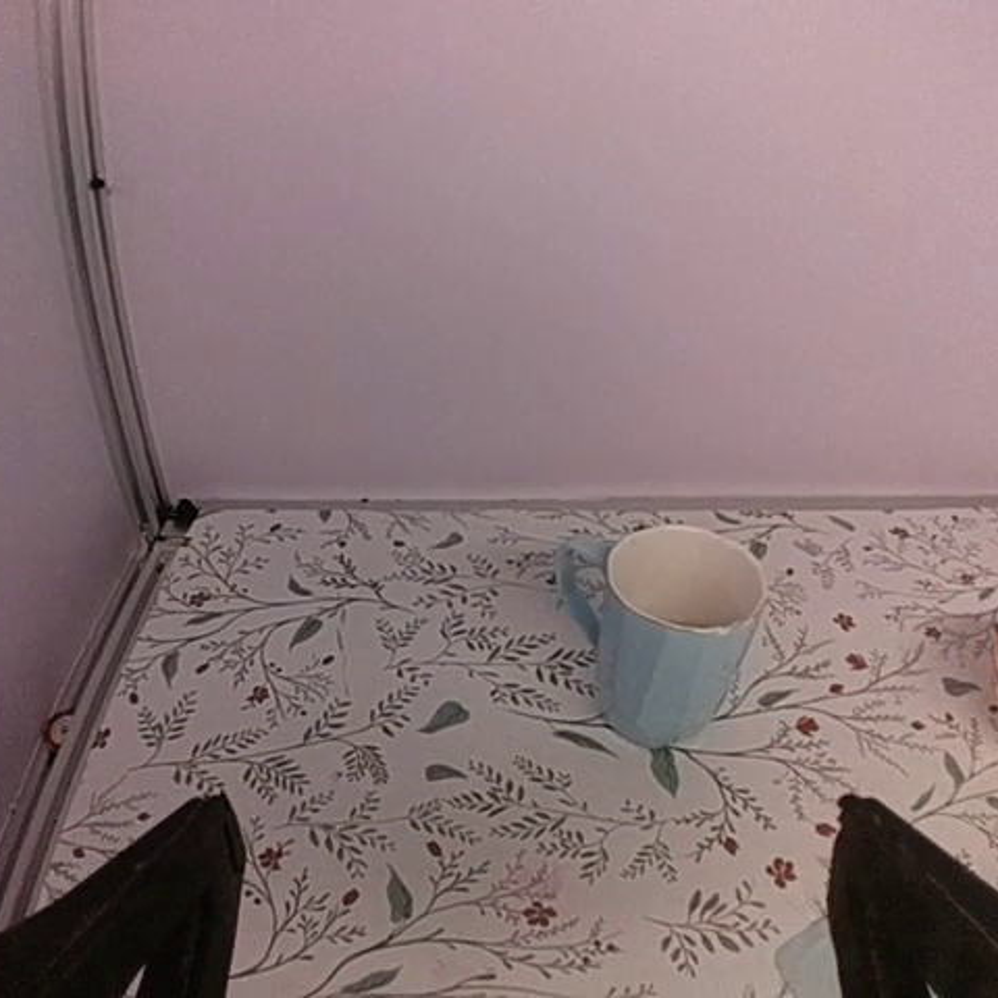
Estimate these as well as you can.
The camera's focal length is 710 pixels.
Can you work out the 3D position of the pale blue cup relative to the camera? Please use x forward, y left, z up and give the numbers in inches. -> (12.5, -2.6, -2.5)
